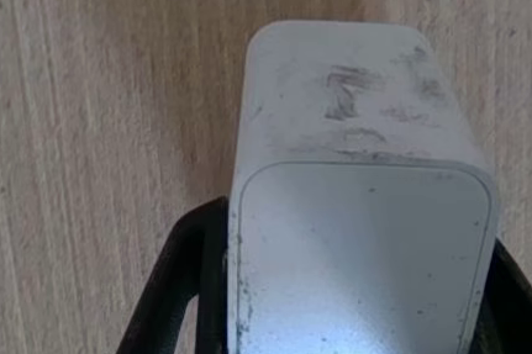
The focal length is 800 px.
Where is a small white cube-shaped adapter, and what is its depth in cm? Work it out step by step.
Pixel: (361, 236)
Edge pixels: (227, 264), (484, 277)
Size in pixels = √((484 - 227)² + (277 - 264)²) = 257 px
True size ≈ 3.1 cm
Depth = focal length × true size / size in pixels = 800 × 3.1 / 257 = 9.6 cm
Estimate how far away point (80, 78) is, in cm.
14.2
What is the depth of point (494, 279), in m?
0.11
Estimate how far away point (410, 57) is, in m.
0.11
